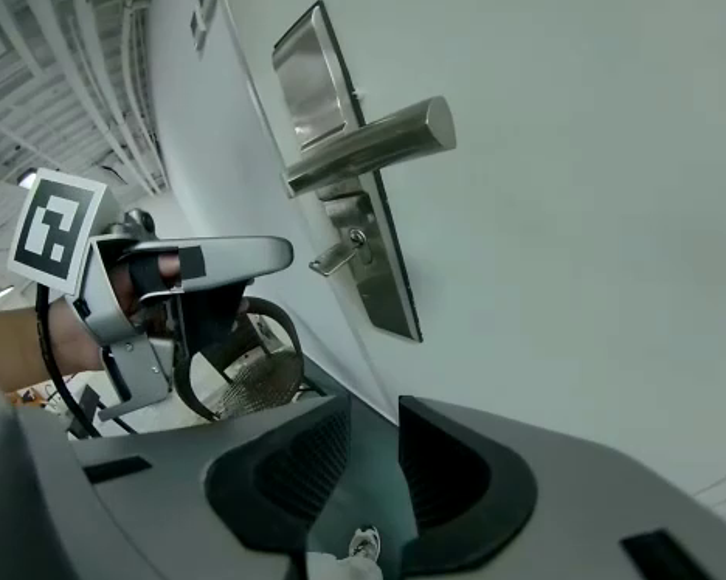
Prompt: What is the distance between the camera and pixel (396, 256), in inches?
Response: About 8.4 inches.

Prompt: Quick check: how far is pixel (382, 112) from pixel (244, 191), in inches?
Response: About 24.9 inches.

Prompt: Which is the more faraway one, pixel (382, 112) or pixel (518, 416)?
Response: Pixel (518, 416).

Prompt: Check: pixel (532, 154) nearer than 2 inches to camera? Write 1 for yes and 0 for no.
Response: 0

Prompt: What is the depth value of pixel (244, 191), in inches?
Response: About 24.6 inches.

